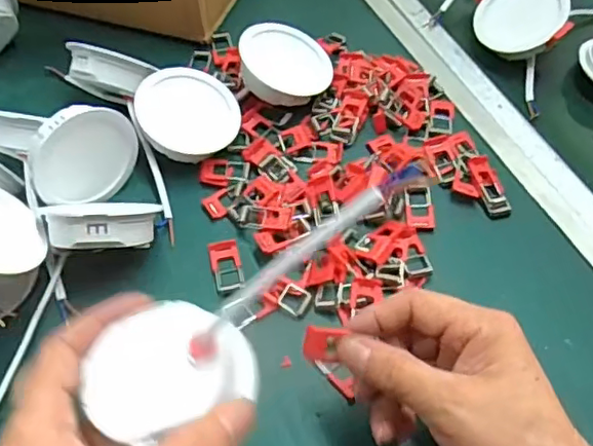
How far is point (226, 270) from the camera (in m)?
0.38
